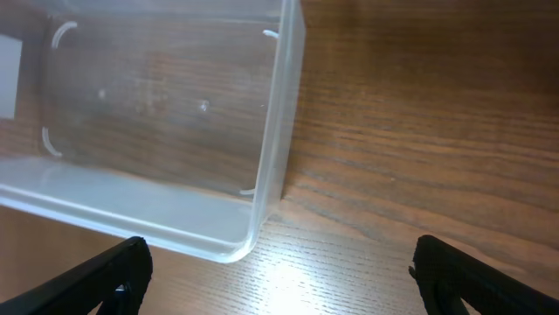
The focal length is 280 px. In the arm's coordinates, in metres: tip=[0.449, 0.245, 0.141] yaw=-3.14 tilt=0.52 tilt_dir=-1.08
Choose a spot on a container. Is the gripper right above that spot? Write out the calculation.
Container: pixel (150, 84)
Spot straight below the gripper: (323, 202)
Error right in the image ≈ -0.172 m
Error up in the image ≈ 0.110 m
Image right, in the arm's axes = (cos(yaw), sin(yaw)) = (cos(-3.14), sin(-3.14)) = (-1.000, -0.002)
Image up, in the arm's axes = (-sin(yaw), cos(yaw)) = (0.002, -1.000)
Move = error right × image right + error up × image up = -0.172 × (-1.000, -0.002) + 0.110 × (0.002, -1.000) = (0.172, -0.110) m
Target = tip + move = (0.449, 0.245) + (0.172, -0.110) = (0.621, 0.135) m
Distance to move = √(0.172² + (-0.110)²) = 0.204 m
Lined up (within 0.02 m)? 0.204 ≥ 0.02, so no
